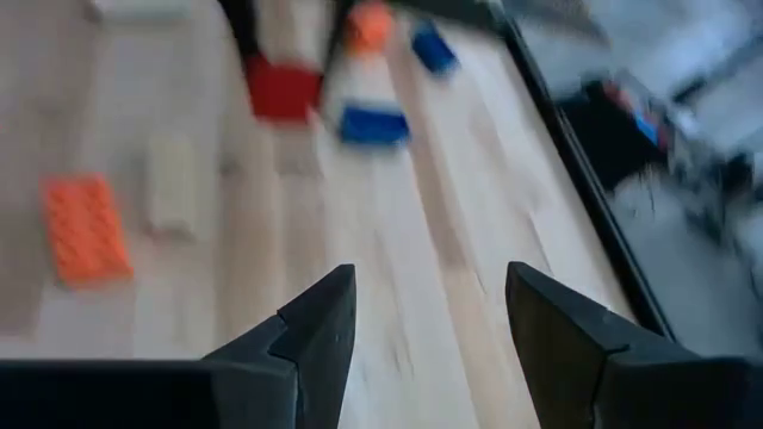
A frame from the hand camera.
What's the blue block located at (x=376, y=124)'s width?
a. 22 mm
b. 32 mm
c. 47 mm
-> b.
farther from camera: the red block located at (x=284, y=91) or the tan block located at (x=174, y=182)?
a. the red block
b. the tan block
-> b.
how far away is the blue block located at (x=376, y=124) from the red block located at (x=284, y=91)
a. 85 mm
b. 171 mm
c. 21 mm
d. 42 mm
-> b.
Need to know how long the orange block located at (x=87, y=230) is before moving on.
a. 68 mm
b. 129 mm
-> a.
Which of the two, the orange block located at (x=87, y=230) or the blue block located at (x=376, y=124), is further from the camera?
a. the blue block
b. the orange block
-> a.
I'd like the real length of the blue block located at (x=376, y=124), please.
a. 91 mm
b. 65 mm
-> b.
